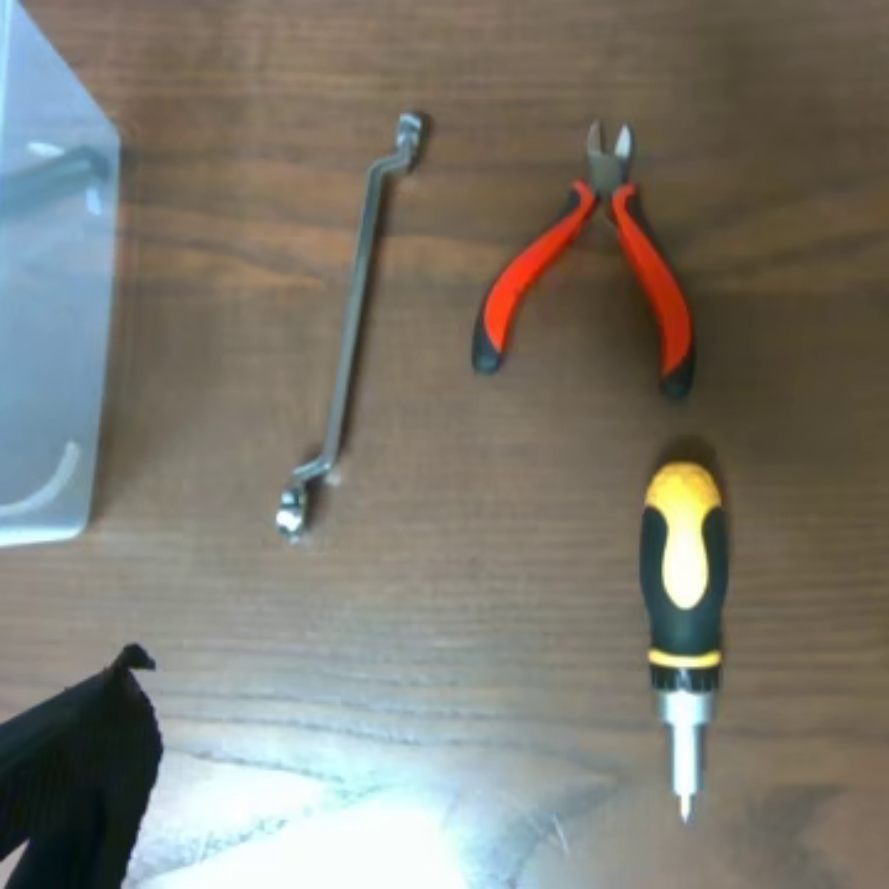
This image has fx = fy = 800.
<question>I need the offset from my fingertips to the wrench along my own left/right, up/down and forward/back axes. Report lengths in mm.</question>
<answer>left: 49, up: 53, forward: 259</answer>
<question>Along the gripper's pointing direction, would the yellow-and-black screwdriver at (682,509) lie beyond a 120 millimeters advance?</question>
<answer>Yes.</answer>
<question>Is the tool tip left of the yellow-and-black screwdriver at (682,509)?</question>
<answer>Yes.</answer>
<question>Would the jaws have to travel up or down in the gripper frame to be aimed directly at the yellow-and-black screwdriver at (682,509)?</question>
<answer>down</answer>
